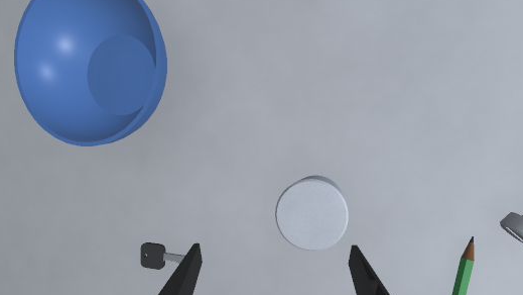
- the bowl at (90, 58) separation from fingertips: 22.6cm
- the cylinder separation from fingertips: 3.0cm
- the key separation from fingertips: 13.3cm
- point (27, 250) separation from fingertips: 26.5cm
